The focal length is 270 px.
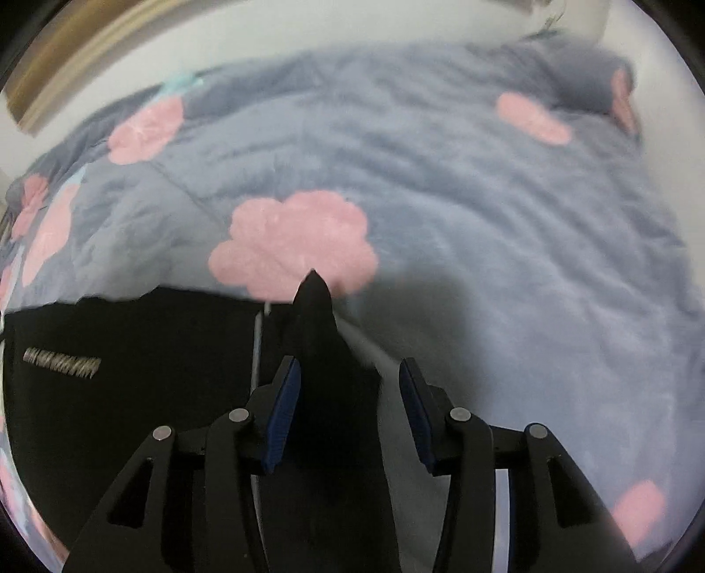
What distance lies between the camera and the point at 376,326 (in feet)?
0.623

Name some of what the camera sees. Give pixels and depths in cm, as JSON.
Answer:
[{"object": "black garment", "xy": [132, 375], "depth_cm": 15.6}, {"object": "large pink flower", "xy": [295, 243], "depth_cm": 22.0}]

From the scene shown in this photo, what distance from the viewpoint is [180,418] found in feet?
0.482

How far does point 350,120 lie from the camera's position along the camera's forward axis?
0.921 ft

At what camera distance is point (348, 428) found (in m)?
0.139

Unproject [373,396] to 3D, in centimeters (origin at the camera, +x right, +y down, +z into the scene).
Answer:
(1.3, 6.4, 15.9)

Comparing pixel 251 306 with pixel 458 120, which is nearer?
pixel 251 306

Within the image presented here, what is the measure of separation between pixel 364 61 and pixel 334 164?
0.898ft

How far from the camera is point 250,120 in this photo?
1.004 feet

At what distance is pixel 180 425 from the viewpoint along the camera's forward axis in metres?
0.144

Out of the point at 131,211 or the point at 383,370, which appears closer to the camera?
the point at 383,370

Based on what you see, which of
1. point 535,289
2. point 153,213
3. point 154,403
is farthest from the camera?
point 153,213

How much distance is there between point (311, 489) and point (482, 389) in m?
0.131

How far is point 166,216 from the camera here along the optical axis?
248 millimetres

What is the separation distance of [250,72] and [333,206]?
0.371 m

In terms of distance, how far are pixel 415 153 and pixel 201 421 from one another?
12.02 inches

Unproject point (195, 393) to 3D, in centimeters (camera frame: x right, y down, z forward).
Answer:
(-10.9, 7.1, 15.6)

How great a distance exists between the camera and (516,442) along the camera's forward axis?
67mm
